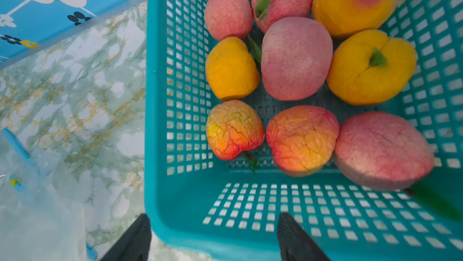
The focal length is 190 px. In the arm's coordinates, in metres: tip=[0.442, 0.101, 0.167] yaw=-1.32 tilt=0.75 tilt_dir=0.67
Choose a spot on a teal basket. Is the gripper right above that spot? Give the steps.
Teal basket: at (249, 215)
Spot straight below the gripper: (244, 193)
Offset right in the image ≈ 0.008 m
Offset up in the image ≈ -0.011 m
Image right, in the arm's axes = (cos(yaw), sin(yaw)) = (cos(-1.32), sin(-1.32)) = (0.248, -0.969)
Image up, in the arm's axes = (-sin(yaw), cos(yaw)) = (0.969, 0.248)
Move = offset right · image right + offset up · image up = 0.008 · (0.248, -0.969) + (-0.011) · (0.969, 0.248) = (-0.009, -0.010) m
Target = tip + move = (0.442, 0.101) + (-0.009, -0.010) = (0.433, 0.091) m
Distance to move = √((-0.009)² + (-0.010)²) = 0.013 m
Lined up (within 0.02 m)? 0.013 < 0.02, so yes
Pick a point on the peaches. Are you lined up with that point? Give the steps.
Peaches: at (296, 59)
Spot straight below the gripper: (244, 193)
Offset right in the image ≈ 0.054 m
Offset up in the image ≈ 0.114 m
Image right, in the arm's axes = (cos(yaw), sin(yaw)) = (cos(-1.32), sin(-1.32)) = (0.248, -0.969)
Image up, in the arm's axes = (-sin(yaw), cos(yaw)) = (0.969, 0.248)
Move = offset right · image right + offset up · image up = 0.054 · (0.248, -0.969) + 0.114 · (0.969, 0.248) = (0.124, -0.024) m
Target = tip + move = (0.442, 0.101) + (0.124, -0.024) = (0.566, 0.077) m
Distance to move = √(0.124² + (-0.024)²) = 0.126 m
Lined up (within 0.02 m)? 0.126 ≥ 0.02, so no
